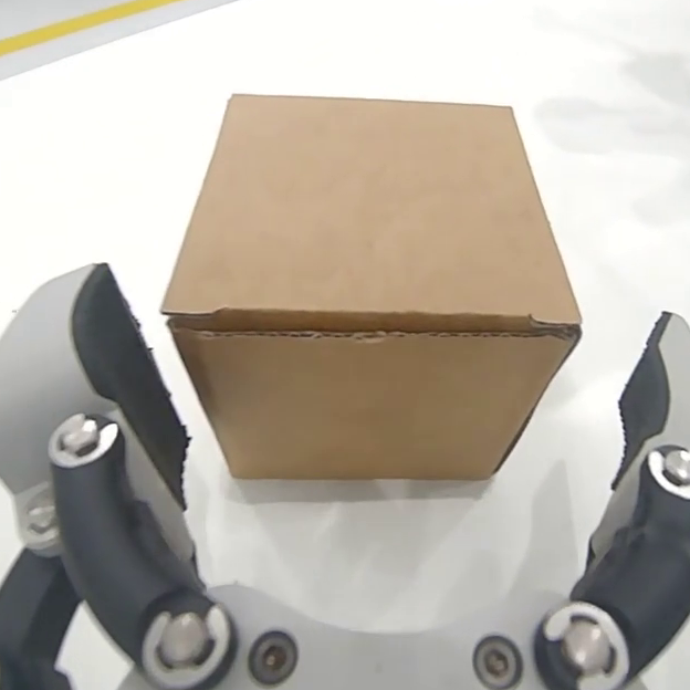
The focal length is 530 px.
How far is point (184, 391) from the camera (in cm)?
17.7
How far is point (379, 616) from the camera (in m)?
0.138
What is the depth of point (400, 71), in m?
0.320
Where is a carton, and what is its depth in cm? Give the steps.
Position in the image: (368, 299)
Edge pixels: (167, 286), (572, 290)
Size in pixels = sqrt((572 - 167)^2 + (290 - 286)^2) = 405 px
Real size ≈ 7.8 cm
Depth = focal length * real size / size in pixels = 530 * 7.8 / 405 = 10.2 cm
